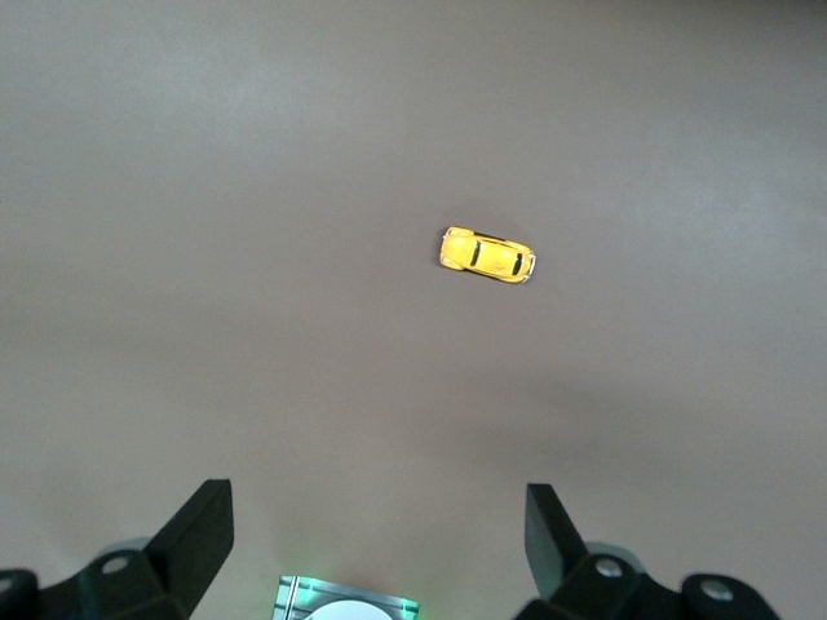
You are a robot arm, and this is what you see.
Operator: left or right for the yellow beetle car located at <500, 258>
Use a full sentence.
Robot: The yellow beetle car located at <500, 258> is positioned to the gripper's right.
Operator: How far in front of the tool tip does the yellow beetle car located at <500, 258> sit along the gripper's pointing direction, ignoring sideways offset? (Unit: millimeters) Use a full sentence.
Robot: The fingertips would draw even with the yellow beetle car located at <500, 258> after a forward move of 410 millimetres.
